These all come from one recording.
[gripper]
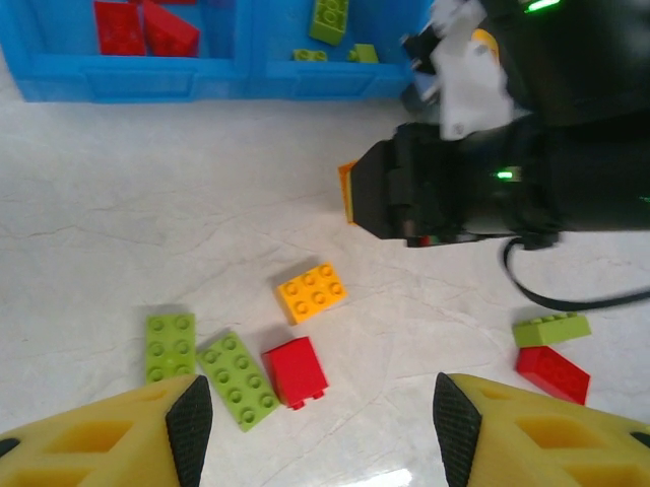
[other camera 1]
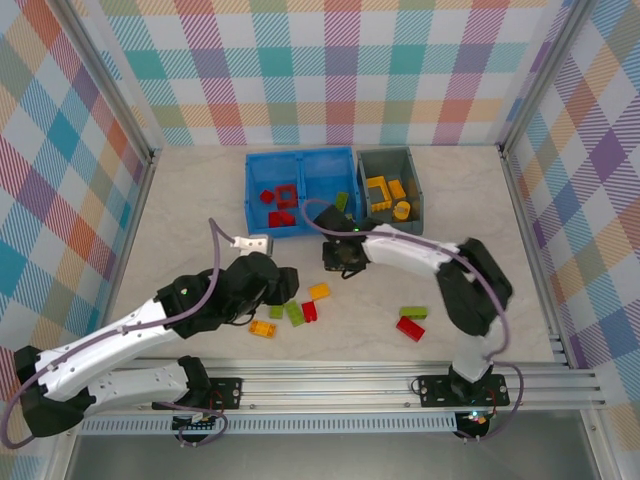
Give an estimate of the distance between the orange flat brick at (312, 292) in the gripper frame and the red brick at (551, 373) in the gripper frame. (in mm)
236 millimeters
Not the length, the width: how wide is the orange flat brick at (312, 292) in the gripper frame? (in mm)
32 millimeters
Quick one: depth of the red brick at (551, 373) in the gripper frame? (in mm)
358 millimeters
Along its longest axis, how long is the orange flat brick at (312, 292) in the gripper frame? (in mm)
50 millimeters
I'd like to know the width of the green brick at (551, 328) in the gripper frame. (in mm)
26 millimeters
